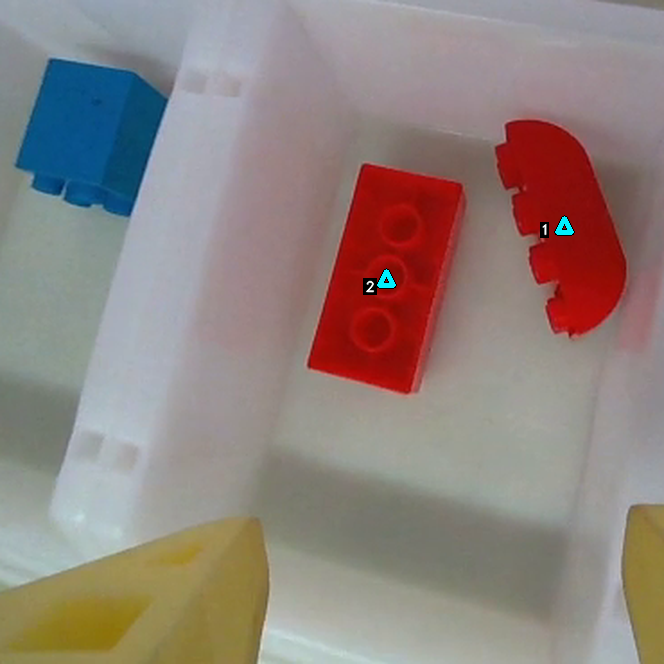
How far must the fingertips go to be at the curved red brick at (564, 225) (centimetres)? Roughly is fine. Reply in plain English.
It measures 12 centimeters.
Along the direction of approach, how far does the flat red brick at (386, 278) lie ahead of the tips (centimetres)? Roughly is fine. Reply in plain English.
Estimated 12 centimeters.
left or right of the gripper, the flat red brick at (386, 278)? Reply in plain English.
Should be left.
